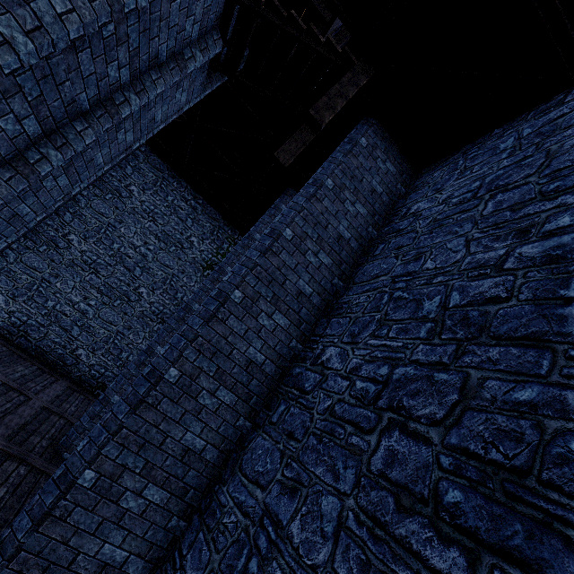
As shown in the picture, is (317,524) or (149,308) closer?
(317,524)

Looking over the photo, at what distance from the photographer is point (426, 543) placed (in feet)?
6.29

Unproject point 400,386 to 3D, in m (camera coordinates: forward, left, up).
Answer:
(2.96, -1.17, -1.02)

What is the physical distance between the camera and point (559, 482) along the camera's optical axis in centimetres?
166

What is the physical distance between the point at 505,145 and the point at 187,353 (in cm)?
612

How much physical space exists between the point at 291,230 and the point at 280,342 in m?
2.04

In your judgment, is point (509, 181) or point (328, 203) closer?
point (509, 181)

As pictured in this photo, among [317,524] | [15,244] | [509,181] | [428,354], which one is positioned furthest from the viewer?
[15,244]

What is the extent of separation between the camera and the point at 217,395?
438cm

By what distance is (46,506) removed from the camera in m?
3.42

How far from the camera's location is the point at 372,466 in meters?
2.57

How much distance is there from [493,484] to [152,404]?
386 cm

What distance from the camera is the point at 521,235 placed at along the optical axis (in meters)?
3.16

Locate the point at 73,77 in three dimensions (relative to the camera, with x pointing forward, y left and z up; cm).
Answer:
(343, 256, 251)

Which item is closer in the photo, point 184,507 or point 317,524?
point 317,524

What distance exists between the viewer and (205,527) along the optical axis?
3676 mm

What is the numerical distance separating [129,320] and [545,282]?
14.1m

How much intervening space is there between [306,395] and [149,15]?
17.7 feet

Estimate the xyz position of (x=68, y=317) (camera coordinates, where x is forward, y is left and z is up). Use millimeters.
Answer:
(11953, 9096, -1251)

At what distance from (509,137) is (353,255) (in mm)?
3214

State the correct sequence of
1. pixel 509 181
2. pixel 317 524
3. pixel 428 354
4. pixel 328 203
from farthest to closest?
pixel 328 203, pixel 509 181, pixel 428 354, pixel 317 524

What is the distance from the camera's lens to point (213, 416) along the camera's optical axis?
14.2 feet

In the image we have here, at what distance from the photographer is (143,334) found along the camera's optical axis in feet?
43.0
